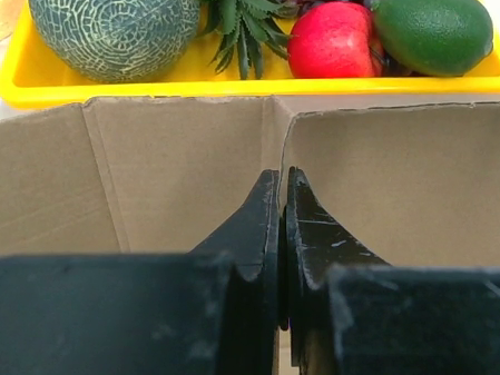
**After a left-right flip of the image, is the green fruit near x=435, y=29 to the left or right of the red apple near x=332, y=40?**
left

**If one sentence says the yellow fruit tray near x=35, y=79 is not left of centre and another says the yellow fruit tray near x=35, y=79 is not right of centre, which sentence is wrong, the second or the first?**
the first

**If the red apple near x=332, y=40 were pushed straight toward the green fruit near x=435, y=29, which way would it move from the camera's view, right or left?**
right

